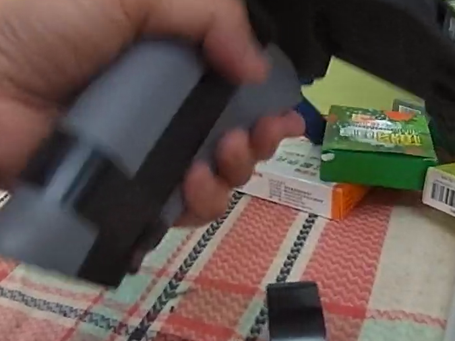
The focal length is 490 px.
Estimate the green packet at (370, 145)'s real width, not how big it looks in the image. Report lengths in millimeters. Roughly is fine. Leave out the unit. 59
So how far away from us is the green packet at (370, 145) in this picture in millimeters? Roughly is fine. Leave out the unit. 250
